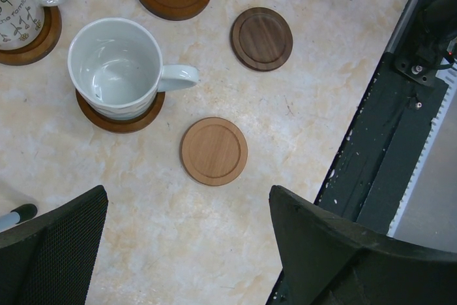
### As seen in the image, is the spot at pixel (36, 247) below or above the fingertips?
below

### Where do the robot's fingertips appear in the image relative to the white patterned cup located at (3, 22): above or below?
below

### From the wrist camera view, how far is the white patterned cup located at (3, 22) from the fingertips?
271 millimeters

